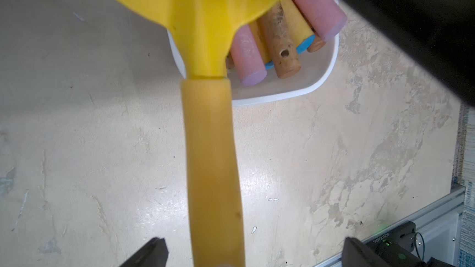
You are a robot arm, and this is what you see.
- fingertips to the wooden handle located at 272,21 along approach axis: 11.2 centimeters
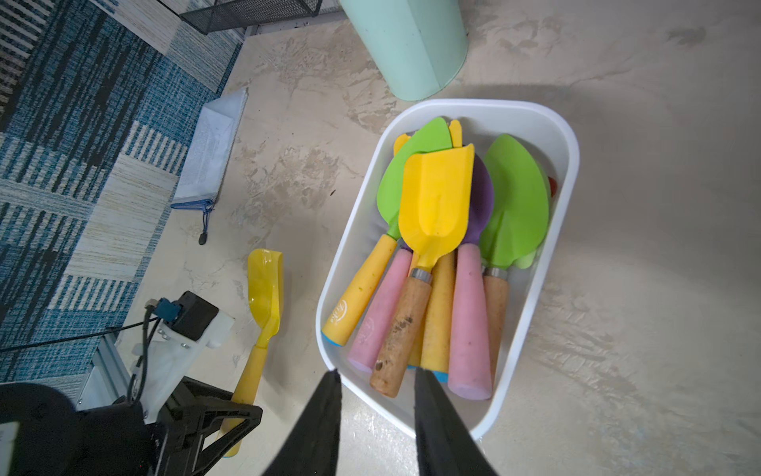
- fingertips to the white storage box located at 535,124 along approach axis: 16.4 centimeters
